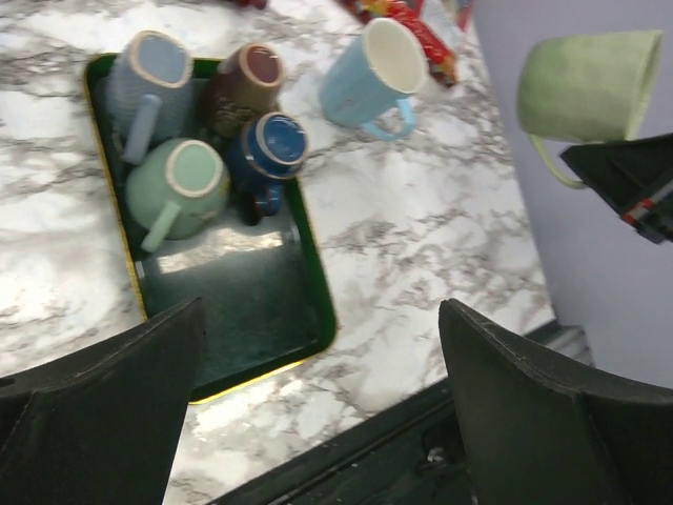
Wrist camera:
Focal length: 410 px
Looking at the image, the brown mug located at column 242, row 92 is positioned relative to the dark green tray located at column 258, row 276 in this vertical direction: up.
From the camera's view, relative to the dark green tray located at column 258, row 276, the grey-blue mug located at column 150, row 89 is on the left.
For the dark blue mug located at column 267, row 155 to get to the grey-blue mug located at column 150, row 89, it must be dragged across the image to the left.
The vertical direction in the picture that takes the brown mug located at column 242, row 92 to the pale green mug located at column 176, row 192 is down.
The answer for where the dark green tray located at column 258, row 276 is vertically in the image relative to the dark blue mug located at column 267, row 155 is down.
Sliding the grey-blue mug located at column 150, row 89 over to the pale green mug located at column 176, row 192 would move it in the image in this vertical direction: down.
